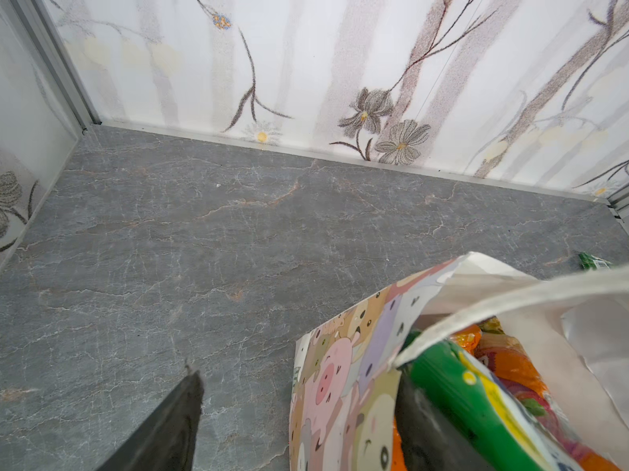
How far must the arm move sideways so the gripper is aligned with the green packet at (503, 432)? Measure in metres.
right: 0.058m
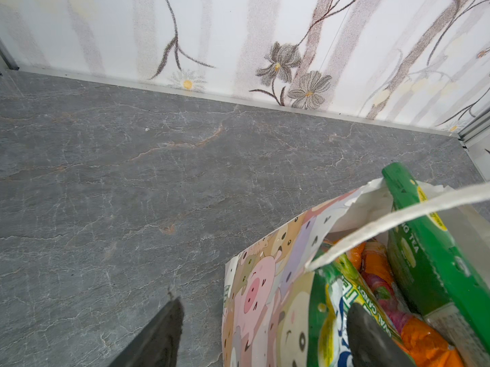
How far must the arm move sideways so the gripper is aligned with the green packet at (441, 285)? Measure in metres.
right: 0.089m
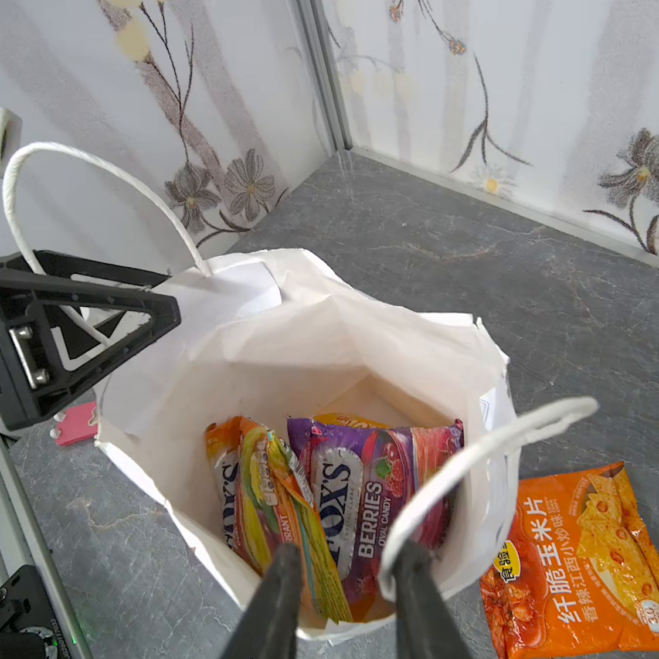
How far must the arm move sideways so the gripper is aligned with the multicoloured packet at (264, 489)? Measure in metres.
left: 0.048m
